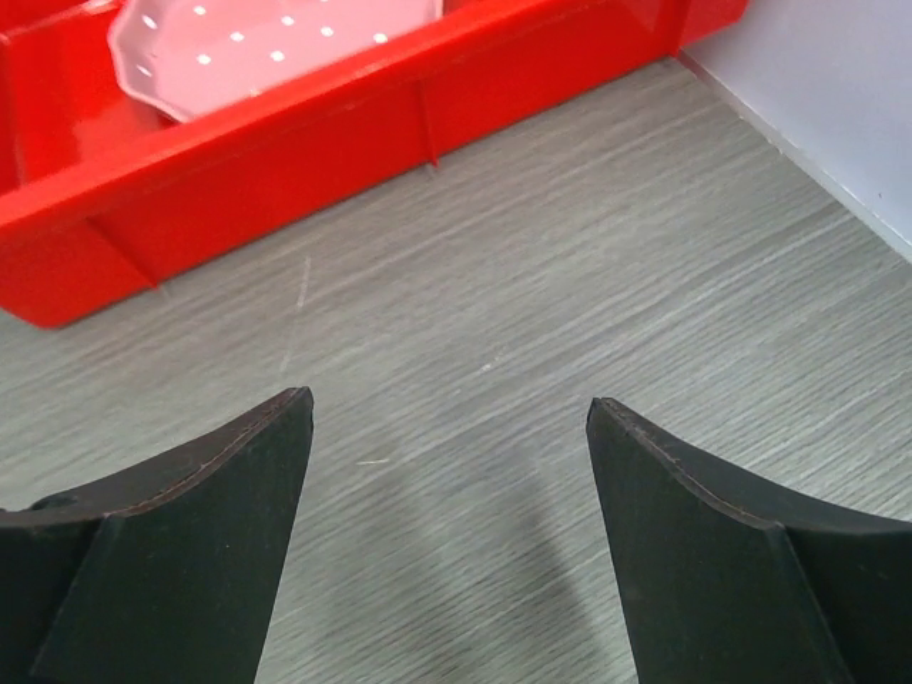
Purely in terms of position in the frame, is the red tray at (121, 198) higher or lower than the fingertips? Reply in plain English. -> The red tray at (121, 198) is higher in the frame.
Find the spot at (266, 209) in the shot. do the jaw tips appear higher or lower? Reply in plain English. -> The jaw tips are lower in the shot.
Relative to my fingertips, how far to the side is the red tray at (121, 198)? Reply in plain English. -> To line the gripper up with the red tray at (121, 198), it needs to move 12.0 cm to the left.
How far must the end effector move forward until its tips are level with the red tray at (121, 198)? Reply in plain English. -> Along the tool axis, the red tray at (121, 198) sits beyond the tool tip by 8.6 cm.
